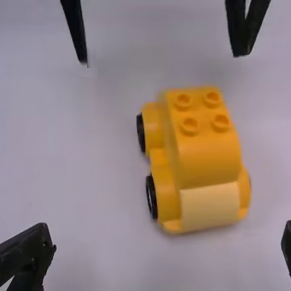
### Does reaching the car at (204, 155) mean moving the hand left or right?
The car at (204, 155)? right.

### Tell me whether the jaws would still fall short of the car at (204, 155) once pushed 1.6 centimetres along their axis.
yep

